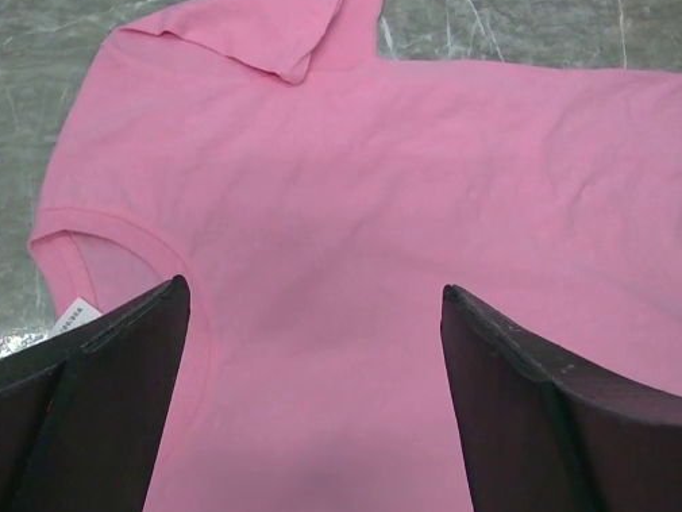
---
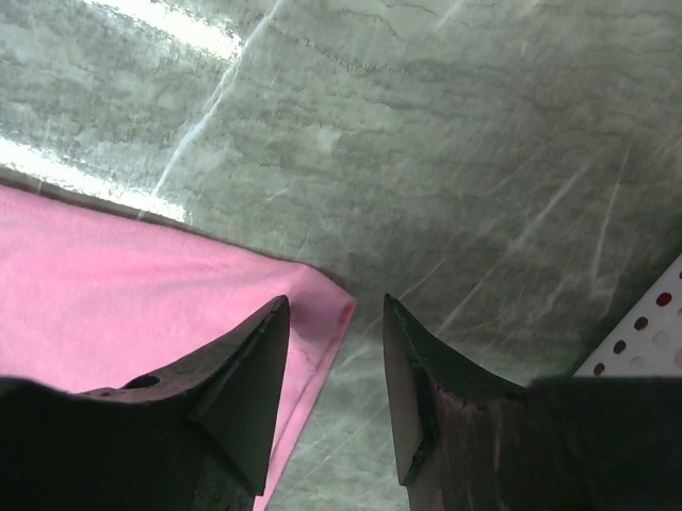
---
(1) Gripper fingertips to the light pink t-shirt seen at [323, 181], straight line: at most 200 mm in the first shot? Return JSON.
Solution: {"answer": false}
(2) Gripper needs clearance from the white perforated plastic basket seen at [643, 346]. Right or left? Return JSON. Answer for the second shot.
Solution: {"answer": "left"}
